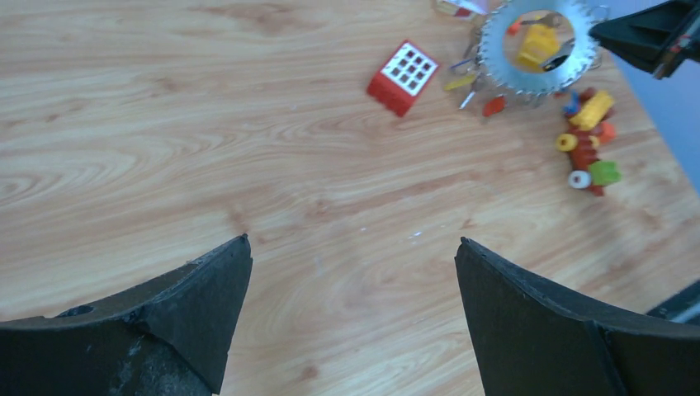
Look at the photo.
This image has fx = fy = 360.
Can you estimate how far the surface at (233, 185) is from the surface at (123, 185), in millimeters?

approximately 105 millimeters

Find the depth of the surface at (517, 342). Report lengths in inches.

approximately 3.7 inches

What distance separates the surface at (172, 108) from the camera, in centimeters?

approximately 39.7 centimeters

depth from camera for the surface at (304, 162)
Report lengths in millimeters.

approximately 424 millimeters

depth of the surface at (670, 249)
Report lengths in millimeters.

approximately 575 millimeters

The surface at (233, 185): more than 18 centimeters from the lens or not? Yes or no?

yes

